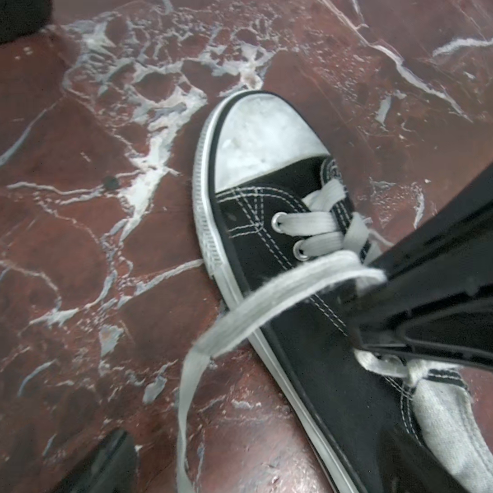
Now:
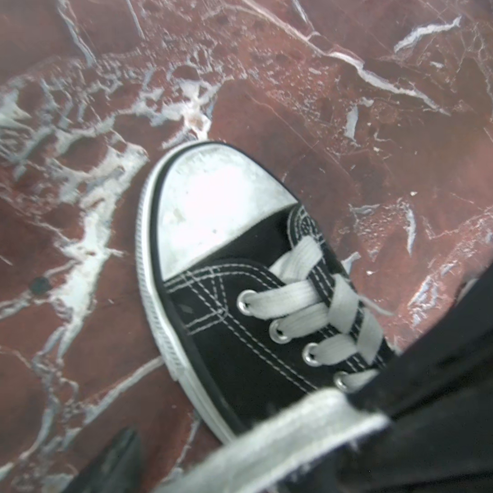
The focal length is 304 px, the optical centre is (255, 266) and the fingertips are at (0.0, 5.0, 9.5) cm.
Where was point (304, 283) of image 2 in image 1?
[328, 214]
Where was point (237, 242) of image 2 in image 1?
[279, 172]
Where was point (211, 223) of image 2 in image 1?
[261, 154]
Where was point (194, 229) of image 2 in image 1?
[246, 156]
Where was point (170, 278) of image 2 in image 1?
[222, 191]
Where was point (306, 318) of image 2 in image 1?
[325, 241]
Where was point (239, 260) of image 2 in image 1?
[278, 187]
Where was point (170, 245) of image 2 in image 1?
[225, 165]
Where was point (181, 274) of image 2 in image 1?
[231, 189]
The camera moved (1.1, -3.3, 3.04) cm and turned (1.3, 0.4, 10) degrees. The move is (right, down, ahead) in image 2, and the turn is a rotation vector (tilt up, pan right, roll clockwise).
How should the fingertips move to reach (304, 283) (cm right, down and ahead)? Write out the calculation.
In image 1: (328, 214)
Lens distortion: small
With the camera's turn undone = (328, 214) rotated by (-1.3, -0.4, -10) degrees = (316, 209)
Shift in y = 209 - 283 = -74 px
Pixels from centre = 209 - 266 = -57 px
Depth = (focal length * move down - pixels from centre * move ahead) / shift = (304 * (-3.3) - (-57) * 3.04) / (-74) = (-1003.2 - (-173.28)) / (-74) = -829.92 / (-74) = 11.2 cm
Right of the camera = (x - centre x) * depth / focal length = (304 - 255) * 11.2 / 304 = 1.8 cm
Down from the camera = (y - centre y) * depth / focal length = (283 - 266) * 11.2 / 304 = 0.6 cm
Offset = (right, down, depth) - fingertips = (1.8, 0.6, 11.2) - (0.0, 5.0, 9.5) = (1.8, -4.4, 1.7) cm
Is that point where the fingertips would close? no
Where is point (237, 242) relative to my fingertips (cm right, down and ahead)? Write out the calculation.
In image 1: (279, 172)
Lens distortion: small, but non-square pixels can throw off triangulation
Depth by eye: about 12.5 cm
Right of the camera = (x - centre x) * depth / focal length = (237 - 255) * 12.5 / 304 = -0.7 cm
Down from the camera = (y - centre y) * depth / focal length = (242 - 266) * 12.5 / 304 = -1.0 cm
Offset = (right, down, depth) - fingertips = (-0.7, -1.0, 12.5) - (0.0, 5.0, 9.5) = (-0.7, -6.0, 3.0) cm
Is that point where the fingertips would close? no
